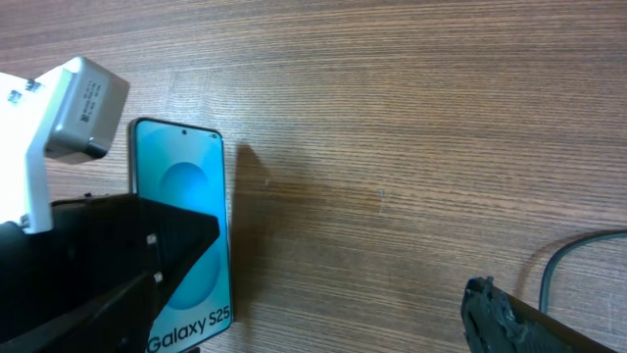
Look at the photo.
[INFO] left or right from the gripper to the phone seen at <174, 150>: Left
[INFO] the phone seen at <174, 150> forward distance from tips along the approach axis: 11.7 cm
